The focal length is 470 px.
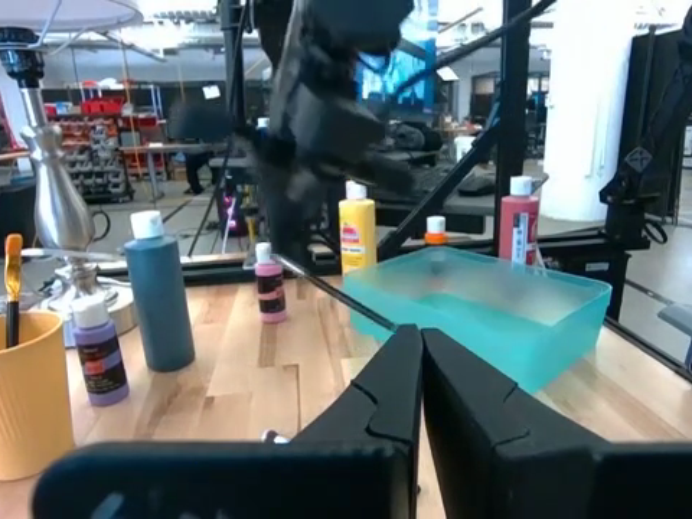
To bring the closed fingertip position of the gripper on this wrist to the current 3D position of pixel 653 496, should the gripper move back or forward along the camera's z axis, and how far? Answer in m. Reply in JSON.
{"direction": "back", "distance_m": 0.074}

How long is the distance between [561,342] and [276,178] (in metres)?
0.294

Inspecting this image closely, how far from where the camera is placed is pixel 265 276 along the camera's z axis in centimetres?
60.2

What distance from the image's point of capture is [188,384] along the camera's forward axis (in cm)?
48.6

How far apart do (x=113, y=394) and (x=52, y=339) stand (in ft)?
0.392

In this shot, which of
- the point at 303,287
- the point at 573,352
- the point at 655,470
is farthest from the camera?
the point at 303,287

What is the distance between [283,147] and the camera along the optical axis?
0.348m

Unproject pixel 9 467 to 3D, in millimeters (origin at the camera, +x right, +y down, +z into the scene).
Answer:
(-251, 156, 362)

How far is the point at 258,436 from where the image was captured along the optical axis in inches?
16.06

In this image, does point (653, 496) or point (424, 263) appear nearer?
point (653, 496)

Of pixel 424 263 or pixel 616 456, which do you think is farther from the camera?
pixel 424 263

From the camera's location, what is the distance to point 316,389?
469mm

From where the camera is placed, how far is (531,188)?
61.1 cm

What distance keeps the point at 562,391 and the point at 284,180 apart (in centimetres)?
31.0

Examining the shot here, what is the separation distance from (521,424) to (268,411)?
0.410 m

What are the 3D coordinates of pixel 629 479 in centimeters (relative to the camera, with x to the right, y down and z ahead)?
(2.2, 1.7, 3.4)

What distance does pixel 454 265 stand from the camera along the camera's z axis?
0.627 metres

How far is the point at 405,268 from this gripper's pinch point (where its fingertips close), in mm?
516

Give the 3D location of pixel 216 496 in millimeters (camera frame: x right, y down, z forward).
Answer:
(-10, 19, 37)

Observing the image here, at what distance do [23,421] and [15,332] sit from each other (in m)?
0.067

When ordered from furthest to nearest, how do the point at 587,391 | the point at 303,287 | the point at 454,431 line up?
the point at 303,287 → the point at 587,391 → the point at 454,431

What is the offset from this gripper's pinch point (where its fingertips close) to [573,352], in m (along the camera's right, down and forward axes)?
(0.208, 0.072, 0.339)

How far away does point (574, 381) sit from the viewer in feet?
1.405

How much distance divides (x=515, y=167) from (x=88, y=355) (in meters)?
0.649

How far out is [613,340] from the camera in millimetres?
495

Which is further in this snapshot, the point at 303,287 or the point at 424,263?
the point at 303,287

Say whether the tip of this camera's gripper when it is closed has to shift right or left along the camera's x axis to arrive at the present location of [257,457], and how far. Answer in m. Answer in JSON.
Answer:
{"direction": "left", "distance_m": 0.024}
